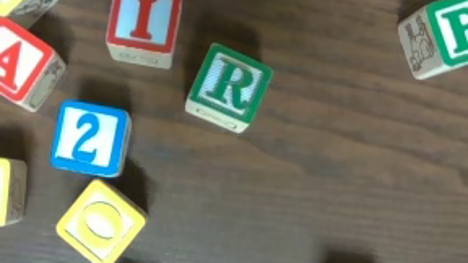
Query: Quick check: width of the yellow block at [101, 223]? In centimeters, please. Answer in a sentence.
Result: To fit around the yellow block at [101, 223], the fingers should spread 2.9 cm.
Query: How far does the yellow block at [101, 223] sit from the cube at [452, 36]? In centimeters, please. Answer in a sentence.
Result: The distance separating the cube at [452, 36] and the yellow block at [101, 223] is roughly 17.7 cm.
Query: Estimate how far from the lens the yellow block at [101, 223] is. In centimeters, please. Answer in a sentence.
Result: The yellow block at [101, 223] lies at roughly 23.1 cm from the camera.
